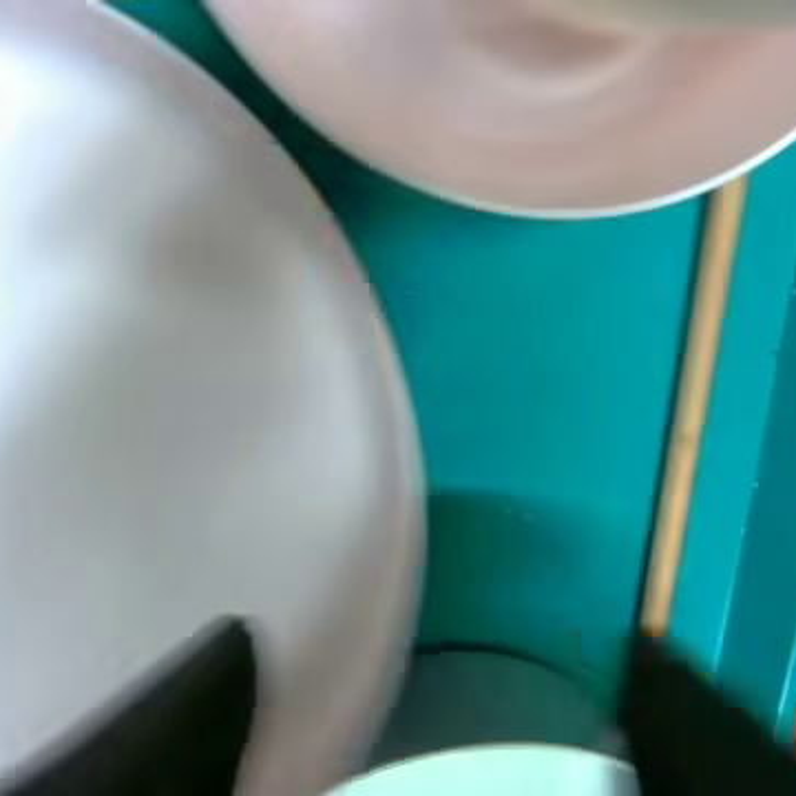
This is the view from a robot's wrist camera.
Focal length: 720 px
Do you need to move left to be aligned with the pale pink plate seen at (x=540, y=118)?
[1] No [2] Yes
1
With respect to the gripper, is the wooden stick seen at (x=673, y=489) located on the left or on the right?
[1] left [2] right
2
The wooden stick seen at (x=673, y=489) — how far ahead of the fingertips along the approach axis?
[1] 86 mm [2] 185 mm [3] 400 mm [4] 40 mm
1
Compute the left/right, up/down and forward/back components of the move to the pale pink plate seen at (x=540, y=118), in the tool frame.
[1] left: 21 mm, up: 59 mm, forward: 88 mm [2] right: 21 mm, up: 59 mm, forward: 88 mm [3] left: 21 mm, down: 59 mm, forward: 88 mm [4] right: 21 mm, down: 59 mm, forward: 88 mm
2
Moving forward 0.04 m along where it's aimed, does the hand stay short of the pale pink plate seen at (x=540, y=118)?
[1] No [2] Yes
2
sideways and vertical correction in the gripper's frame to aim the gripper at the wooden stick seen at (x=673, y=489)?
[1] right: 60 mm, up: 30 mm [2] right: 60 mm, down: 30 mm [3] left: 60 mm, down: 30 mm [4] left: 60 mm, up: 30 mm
2
